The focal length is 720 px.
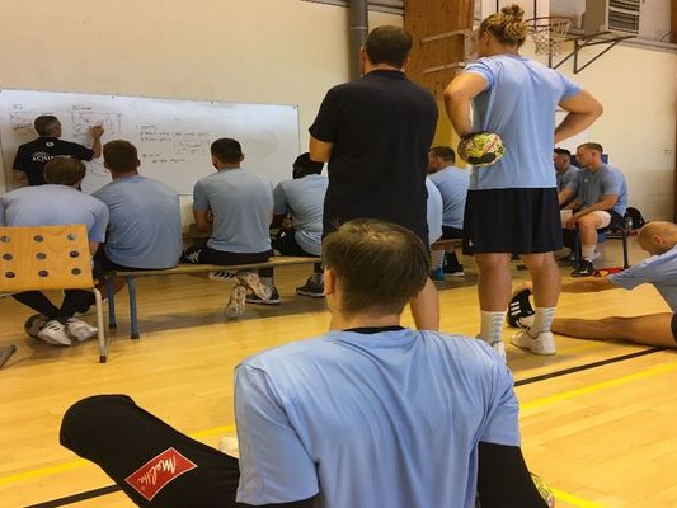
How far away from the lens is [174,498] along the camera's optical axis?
1347 millimetres

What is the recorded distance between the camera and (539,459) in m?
2.12

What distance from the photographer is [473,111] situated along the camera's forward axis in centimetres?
306

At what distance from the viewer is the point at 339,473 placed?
0.96 m

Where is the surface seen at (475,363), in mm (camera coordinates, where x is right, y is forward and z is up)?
(199, 1044, -160)

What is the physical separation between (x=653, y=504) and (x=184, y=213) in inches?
228

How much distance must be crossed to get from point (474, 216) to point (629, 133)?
8.24 m

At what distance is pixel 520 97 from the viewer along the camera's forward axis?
9.74ft

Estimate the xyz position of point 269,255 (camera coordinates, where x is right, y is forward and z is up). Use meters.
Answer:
(-0.44, 4.65, -0.01)

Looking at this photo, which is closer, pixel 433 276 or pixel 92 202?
pixel 92 202

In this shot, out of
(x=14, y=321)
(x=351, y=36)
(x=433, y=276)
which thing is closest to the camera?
(x=14, y=321)

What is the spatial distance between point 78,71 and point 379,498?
6.17 m

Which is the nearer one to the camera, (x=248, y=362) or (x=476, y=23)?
(x=248, y=362)

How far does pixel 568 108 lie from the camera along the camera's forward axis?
3188mm

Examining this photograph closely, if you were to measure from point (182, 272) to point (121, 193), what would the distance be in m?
0.56

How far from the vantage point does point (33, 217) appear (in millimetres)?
3493

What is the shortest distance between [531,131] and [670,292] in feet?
3.40

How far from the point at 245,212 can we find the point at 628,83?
7.68 m

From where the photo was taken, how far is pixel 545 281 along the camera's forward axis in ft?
10.4

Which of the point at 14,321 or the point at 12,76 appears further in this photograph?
the point at 12,76

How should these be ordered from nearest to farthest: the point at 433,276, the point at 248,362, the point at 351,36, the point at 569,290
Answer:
the point at 248,362
the point at 569,290
the point at 433,276
the point at 351,36

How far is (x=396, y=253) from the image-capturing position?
3.35 ft

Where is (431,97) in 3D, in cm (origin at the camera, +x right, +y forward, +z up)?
(35, 273, 60)
